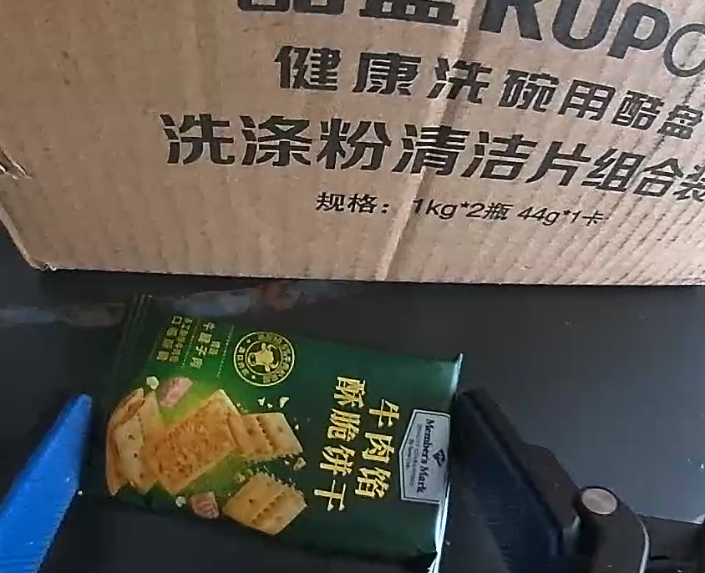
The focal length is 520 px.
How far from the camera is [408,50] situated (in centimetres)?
7.8

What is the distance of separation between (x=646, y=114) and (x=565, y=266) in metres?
0.057

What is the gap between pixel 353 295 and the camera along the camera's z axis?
0.142 meters

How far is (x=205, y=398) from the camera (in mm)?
109

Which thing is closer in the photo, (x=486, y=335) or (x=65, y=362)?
(x=65, y=362)

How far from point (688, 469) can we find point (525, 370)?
0.065 m

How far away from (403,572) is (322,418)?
4.1 centimetres

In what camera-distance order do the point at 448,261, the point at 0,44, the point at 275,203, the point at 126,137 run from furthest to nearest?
the point at 448,261 > the point at 275,203 > the point at 126,137 > the point at 0,44

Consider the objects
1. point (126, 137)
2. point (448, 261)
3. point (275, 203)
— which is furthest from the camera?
point (448, 261)

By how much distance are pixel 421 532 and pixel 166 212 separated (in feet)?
0.298

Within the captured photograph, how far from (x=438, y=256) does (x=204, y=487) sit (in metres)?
0.079

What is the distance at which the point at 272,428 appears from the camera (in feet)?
0.352

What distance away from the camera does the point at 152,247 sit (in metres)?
0.122

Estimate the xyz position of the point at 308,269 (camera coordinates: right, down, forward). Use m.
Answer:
(-0.011, -0.004, 0.134)

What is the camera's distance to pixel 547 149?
0.099 metres

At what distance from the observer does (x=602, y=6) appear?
6.9 centimetres

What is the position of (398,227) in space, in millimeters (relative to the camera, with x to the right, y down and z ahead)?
(11, -14, 120)

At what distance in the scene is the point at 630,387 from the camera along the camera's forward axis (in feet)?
0.449

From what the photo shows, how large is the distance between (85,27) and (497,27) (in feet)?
0.221

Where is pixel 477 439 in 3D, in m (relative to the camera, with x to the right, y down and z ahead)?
(0.027, 0.032, 0.104)

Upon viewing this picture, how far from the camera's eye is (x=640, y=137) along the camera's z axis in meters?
0.096

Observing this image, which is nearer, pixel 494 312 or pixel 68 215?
pixel 68 215

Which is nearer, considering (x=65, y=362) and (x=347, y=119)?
(x=347, y=119)
